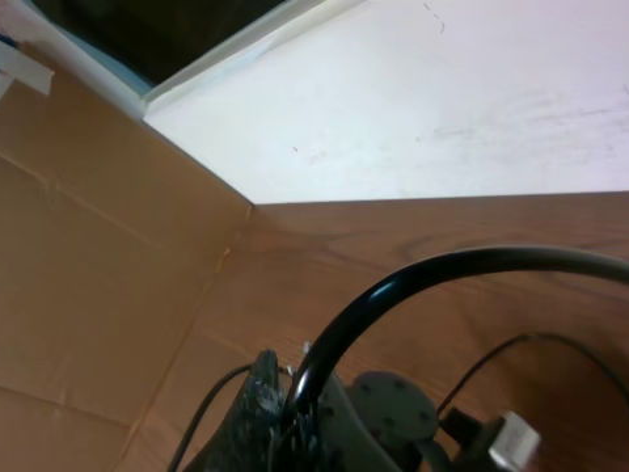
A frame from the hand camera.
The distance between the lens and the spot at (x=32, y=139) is 794 mm.
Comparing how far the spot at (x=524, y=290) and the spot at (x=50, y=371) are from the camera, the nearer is the spot at (x=524, y=290).
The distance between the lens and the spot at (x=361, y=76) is 532 mm.
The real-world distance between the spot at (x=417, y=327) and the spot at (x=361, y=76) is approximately 347 mm.
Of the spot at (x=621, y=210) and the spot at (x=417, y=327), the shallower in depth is the spot at (x=621, y=210).
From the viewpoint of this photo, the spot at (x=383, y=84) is 528 mm away.
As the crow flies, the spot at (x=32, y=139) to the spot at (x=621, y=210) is 969 mm.
